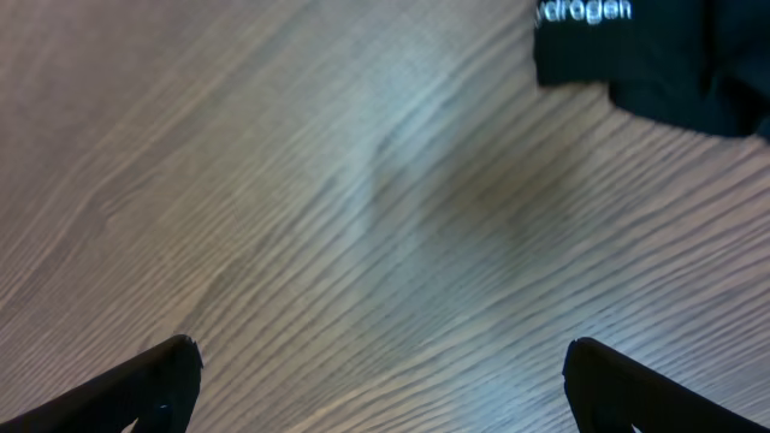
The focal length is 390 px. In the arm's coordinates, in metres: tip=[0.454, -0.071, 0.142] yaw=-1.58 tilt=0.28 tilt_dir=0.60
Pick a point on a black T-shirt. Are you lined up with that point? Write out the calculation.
Black T-shirt: pixel (655, 54)
Spot straight below the gripper: (421, 224)
Gap right in the picture ≈ 0.110 m
Gap up in the picture ≈ 0.092 m
Picture right, in the arm's axes = (cos(yaw), sin(yaw)) = (cos(-1.58), sin(-1.58)) = (-0.009, -1.000)
Picture up, in the arm's axes = (-sin(yaw), cos(yaw)) = (1.000, -0.009)
Move = gap right · picture right + gap up · picture up = 0.110 · (-0.009, -1.000) + 0.092 · (1.000, -0.009) = (0.091, -0.111) m
New position = tip + move = (0.454, -0.071) + (0.091, -0.111) = (0.545, -0.182) m
Length of the move = √(0.091² + (-0.111)²) = 0.144 m
Lined up (within 0.02 m)? 0.144 ≥ 0.02, so no
